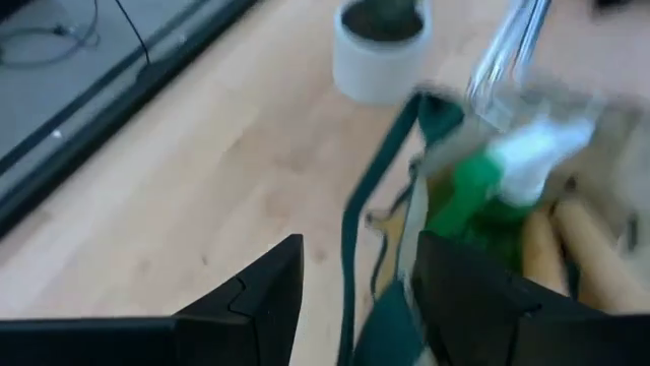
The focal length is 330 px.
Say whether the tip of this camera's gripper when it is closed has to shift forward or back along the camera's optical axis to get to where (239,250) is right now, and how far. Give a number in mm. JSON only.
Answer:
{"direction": "forward", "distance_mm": 172}

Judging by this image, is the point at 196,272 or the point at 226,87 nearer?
the point at 196,272

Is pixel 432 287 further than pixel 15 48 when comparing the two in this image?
No

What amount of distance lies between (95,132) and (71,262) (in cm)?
12.7

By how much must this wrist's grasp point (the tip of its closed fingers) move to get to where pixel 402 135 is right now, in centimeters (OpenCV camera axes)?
(2.9, -4.5, 6.1)

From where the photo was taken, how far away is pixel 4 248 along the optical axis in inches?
11.07

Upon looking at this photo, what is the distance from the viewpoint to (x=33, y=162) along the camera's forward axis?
0.302 m

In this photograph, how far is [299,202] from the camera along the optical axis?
302mm

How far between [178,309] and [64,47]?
1756 mm

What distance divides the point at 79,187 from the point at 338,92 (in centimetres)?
27.5

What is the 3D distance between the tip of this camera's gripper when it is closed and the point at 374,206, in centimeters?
19.5

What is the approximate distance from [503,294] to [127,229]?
0.311 meters

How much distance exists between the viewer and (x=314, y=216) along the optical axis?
0.972 ft

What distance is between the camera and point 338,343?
248 millimetres

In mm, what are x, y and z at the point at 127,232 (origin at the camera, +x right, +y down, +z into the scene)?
(-177, 41, 289)

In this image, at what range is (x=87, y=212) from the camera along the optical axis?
298mm

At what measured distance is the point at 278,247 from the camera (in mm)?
93

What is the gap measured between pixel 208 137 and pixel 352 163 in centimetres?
15.0

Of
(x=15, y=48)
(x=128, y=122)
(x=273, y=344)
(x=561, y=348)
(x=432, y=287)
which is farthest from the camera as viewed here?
(x=15, y=48)

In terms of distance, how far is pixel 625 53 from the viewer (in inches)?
15.27

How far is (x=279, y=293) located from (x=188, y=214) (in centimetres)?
25.1

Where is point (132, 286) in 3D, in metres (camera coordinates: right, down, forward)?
(-0.160, 0.082, 0.267)

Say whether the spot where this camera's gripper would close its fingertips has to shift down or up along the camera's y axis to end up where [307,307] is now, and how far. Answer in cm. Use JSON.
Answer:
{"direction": "down", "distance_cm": 7.7}

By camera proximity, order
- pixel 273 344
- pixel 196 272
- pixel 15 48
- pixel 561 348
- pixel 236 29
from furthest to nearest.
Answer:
pixel 15 48 > pixel 236 29 > pixel 196 272 > pixel 273 344 > pixel 561 348

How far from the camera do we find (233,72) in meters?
0.378

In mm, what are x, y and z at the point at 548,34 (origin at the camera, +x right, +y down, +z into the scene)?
(278, -191, 408)

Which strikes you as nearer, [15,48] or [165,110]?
[165,110]
